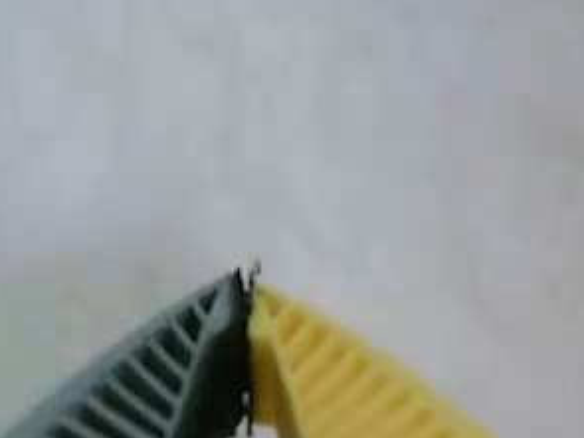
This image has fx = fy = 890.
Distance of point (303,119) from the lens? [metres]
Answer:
I'd say 0.146m.
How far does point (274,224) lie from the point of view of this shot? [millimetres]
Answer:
Looks like 145mm.
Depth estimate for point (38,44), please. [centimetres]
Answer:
15.1cm, roughly.
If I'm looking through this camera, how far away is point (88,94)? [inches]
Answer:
Its depth is about 5.9in.
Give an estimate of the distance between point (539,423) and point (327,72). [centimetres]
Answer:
I'd say 6.4cm.
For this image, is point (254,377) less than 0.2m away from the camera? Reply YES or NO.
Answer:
YES
